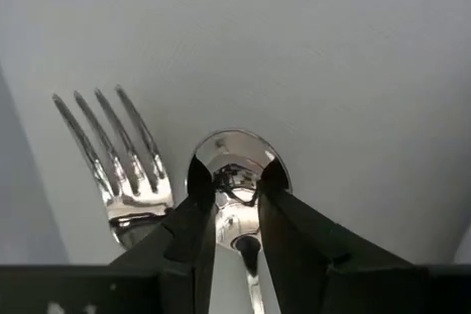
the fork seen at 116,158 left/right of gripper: left
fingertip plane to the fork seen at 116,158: 1.2 centimeters
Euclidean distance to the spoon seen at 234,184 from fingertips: 0.9 centimeters
